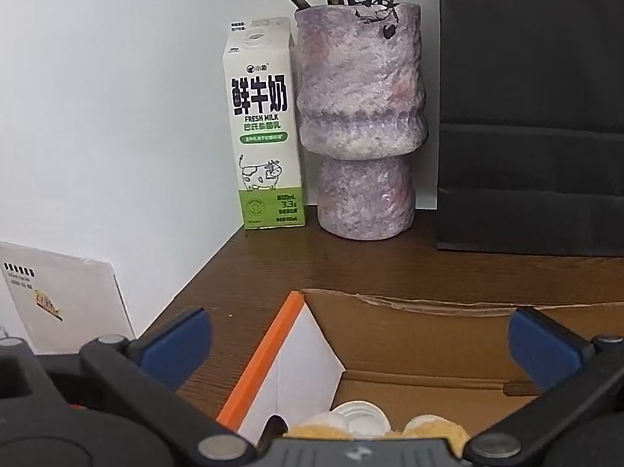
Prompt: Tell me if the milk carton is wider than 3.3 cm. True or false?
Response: true

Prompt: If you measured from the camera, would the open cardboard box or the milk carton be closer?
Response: the open cardboard box

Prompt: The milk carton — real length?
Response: 23.7 cm

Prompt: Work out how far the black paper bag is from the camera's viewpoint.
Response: 39.8 cm

